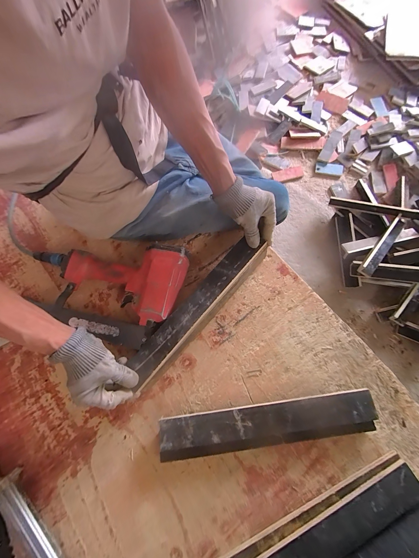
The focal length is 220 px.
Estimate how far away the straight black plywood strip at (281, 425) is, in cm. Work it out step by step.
Edges: (159, 441), (376, 409)
Real size ≈ 38.4 cm
Size in the image = √((376 − 159)² + (441 − 409)²) = 219 px
Distance = focal length × real size ÷ size in the image = 220 × 38.4 ÷ 219 = 38.6 cm
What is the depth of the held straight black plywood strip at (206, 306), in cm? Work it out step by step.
Edges: (265, 244), (133, 390)
Real size ≈ 38.0 cm
Size in the image = √((265 − 133)² + (390 − 244)²) = 197 px
Distance = focal length × real size ÷ size in the image = 220 × 38.0 ÷ 197 = 42.4 cm
